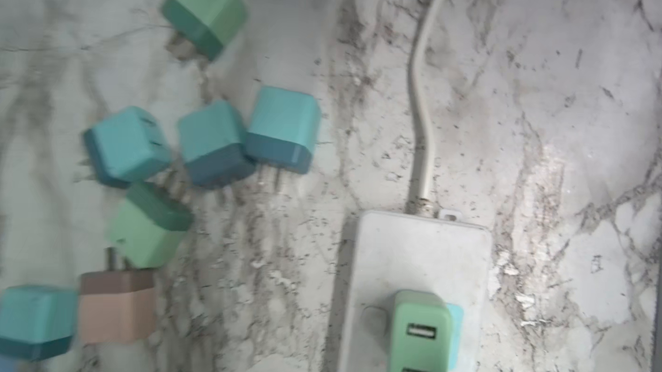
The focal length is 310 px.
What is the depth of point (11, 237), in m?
0.259
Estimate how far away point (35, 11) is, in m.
0.268
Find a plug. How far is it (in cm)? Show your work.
Location: (423, 321)
Edges: (390, 345), (449, 351)
Span in pixels = sqrt((449 - 390)^2 + (351 - 345)^2) = 59 px
Actual span ≈ 2.5 cm
Depth = focal length * actual span / span in pixels = 310 * 2.5 / 59 = 13.1 cm
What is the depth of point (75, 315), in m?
0.244
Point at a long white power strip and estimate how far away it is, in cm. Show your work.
Location: (414, 252)
Edges: (340, 351), (474, 370)
Span in pixels = sqrt((474 - 340)^2 + (370 - 351)^2) = 135 px
Actual span ≈ 7.6 cm
Depth = focal length * actual span / span in pixels = 310 * 7.6 / 135 = 17.5 cm
